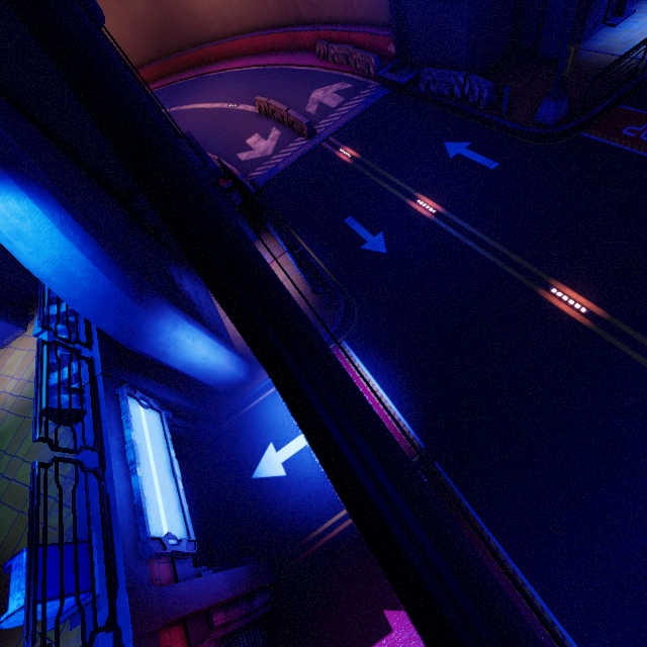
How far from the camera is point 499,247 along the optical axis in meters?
11.1

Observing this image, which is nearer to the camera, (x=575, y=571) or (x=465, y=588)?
(x=465, y=588)

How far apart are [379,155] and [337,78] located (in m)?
9.49

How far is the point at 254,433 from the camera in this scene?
1098 cm

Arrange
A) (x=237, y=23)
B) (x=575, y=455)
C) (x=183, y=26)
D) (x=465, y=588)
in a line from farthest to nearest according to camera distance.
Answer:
(x=183, y=26), (x=237, y=23), (x=575, y=455), (x=465, y=588)

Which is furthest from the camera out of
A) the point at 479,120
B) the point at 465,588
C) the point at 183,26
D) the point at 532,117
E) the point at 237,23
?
the point at 183,26

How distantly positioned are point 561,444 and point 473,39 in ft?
54.8

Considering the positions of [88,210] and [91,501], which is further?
[88,210]

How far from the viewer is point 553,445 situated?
315 inches

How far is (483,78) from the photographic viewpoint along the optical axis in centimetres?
1404

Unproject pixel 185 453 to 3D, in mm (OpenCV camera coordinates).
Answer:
(-4309, 4056, 10102)

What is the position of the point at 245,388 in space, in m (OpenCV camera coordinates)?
(-2.84, 2.37, 11.73)

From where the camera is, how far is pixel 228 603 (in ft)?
23.4

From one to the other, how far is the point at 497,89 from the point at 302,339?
1942 cm

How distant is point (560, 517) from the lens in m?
7.34

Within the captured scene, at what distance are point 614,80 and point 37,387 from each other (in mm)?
20968

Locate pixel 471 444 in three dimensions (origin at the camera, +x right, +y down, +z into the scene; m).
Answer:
(3.95, 3.22, 8.62)

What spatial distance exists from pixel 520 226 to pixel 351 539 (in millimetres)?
11213

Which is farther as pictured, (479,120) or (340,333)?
(479,120)

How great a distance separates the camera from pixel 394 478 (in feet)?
1.52

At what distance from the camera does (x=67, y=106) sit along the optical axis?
9.74 metres

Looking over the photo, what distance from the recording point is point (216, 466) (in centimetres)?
1088

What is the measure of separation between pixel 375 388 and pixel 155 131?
33.2 feet
